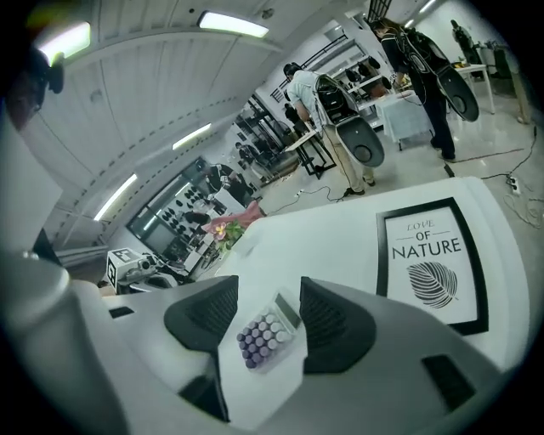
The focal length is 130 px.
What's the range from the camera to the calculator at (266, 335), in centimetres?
Its depth is about 18.4 centimetres.
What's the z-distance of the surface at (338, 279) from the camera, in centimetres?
It's about 19.9 centimetres away.
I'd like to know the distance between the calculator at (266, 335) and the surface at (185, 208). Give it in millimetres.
That's roughly 4693 millimetres.
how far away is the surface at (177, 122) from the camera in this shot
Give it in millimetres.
That's 2096 millimetres.
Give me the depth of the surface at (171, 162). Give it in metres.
Maybe 3.378 metres.
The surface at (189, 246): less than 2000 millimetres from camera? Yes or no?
no
